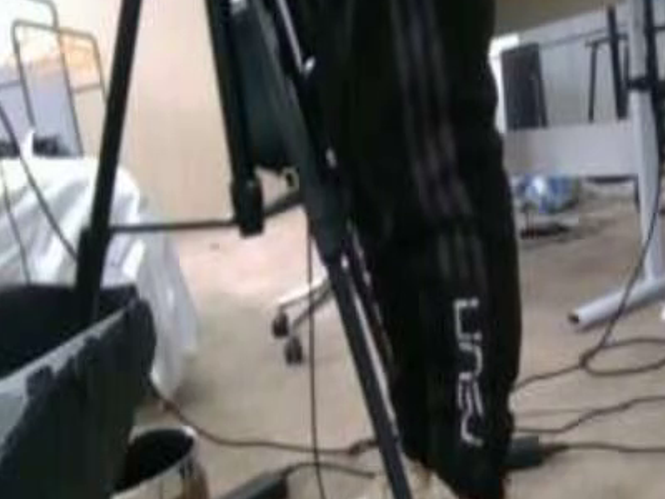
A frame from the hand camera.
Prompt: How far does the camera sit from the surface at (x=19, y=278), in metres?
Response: 2.08

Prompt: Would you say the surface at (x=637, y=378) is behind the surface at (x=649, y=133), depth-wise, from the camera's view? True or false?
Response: false

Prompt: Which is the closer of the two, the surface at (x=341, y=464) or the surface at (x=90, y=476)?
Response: surface at (x=90, y=476)

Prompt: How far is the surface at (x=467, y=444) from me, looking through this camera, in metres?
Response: 1.01

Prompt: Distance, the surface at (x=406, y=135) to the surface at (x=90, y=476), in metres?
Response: 0.87

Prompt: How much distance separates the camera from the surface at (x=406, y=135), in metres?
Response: 0.96

